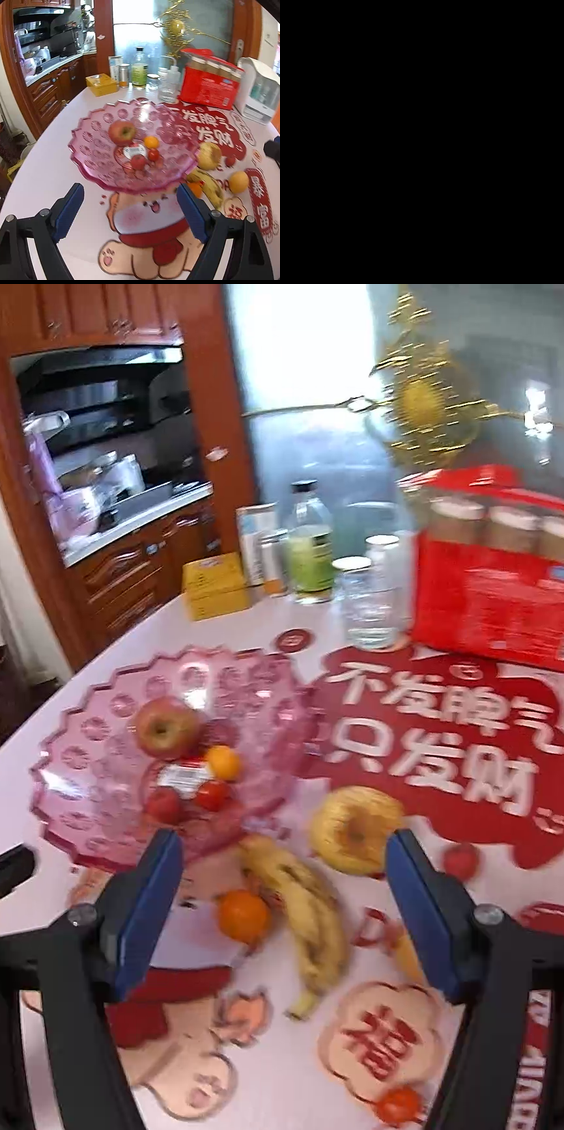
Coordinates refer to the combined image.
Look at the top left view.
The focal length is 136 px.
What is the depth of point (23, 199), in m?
0.234
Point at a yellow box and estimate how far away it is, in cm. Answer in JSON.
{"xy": [101, 85], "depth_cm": 51.1}
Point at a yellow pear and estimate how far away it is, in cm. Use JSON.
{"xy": [209, 156], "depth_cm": 25.4}
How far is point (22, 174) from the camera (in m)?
0.281
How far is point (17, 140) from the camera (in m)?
1.010
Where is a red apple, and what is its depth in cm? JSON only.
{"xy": [122, 132], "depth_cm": 30.3}
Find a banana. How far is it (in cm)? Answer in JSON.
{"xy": [209, 187], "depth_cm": 23.0}
